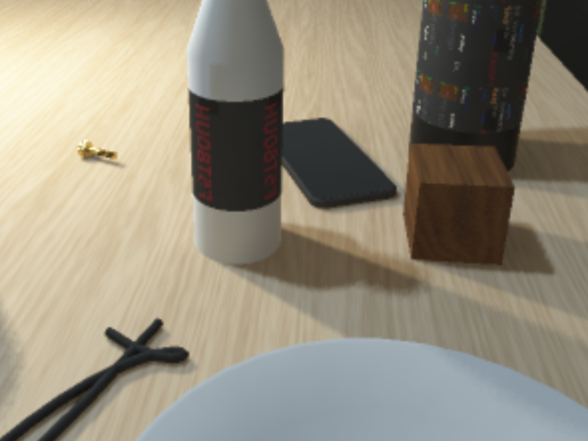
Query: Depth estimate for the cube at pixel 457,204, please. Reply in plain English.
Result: Maybe 451 mm.
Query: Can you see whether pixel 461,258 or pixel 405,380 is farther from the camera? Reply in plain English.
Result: It's pixel 461,258.
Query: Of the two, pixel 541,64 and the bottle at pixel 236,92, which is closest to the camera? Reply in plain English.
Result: The bottle at pixel 236,92 is closest.
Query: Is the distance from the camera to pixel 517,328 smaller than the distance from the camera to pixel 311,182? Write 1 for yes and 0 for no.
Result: 1
